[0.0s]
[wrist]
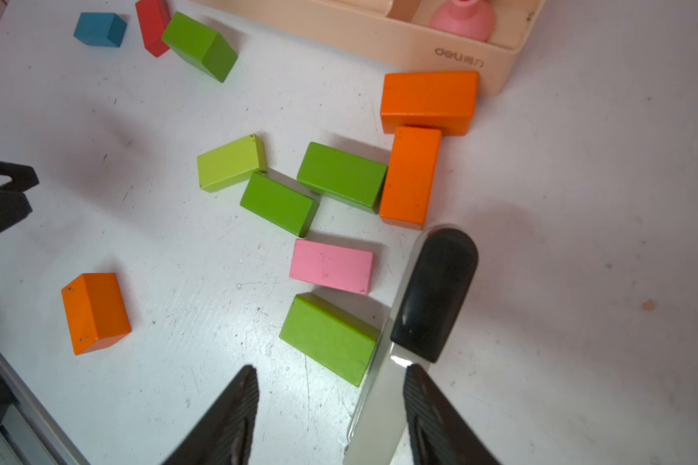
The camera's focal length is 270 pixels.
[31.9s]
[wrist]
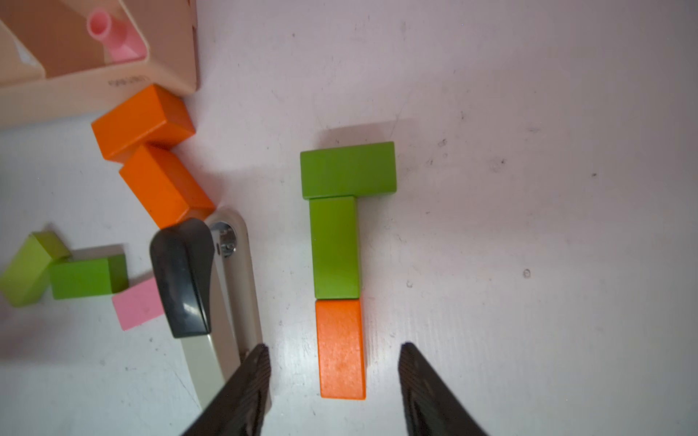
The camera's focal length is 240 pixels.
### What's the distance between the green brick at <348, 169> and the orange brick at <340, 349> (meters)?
Just about 0.108 m.

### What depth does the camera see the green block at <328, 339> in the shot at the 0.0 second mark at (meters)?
Depth: 0.181 m.

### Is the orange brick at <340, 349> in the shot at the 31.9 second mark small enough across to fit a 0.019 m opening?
Nope

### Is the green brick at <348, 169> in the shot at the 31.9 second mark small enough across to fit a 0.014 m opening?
Nope

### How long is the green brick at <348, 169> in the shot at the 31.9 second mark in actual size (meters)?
0.061 m, roughly.

